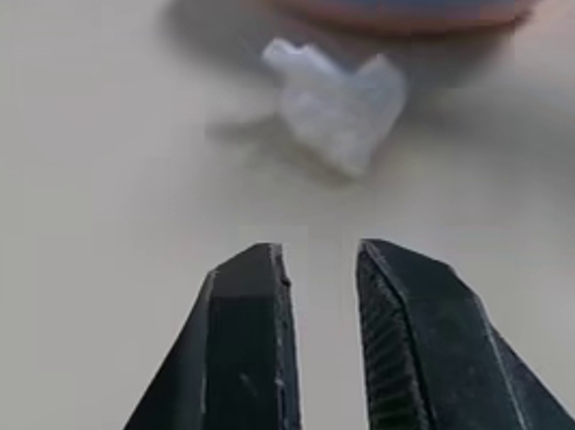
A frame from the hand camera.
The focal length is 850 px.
1. What distance separates the spot at (x=190, y=11) from the camera in centimetres?
44.9 cm.
2. I want to know how far the spot at (x=509, y=379) is from the camera. [centimetres]
7.2 cm.
3. How far would I have to move to get from the spot at (x=550, y=164) to the spot at (x=558, y=69) in a straight line in centimetres?
8.9 cm.
4. The spot at (x=550, y=164) is how far from the camera in centimetres?
34.1 cm.
5. is the spot at (x=281, y=209) nearer to camera compared to the spot at (x=558, y=69)
Reply YES or NO.
YES.
6. how far away is the spot at (x=371, y=54) from the camera in this shot
[centimetres]
41.6 cm.
7. If you stretched a string from the spot at (x=408, y=123) straight to the spot at (x=371, y=54), how long would it be in centimetres?
6.7 cm.
